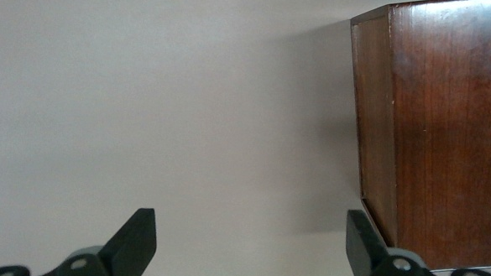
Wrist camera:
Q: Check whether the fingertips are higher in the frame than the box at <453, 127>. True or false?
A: False.
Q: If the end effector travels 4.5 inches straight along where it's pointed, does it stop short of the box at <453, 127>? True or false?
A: True.
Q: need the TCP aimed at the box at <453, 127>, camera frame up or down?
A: up
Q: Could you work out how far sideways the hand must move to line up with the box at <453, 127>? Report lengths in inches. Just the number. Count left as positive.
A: -8.9
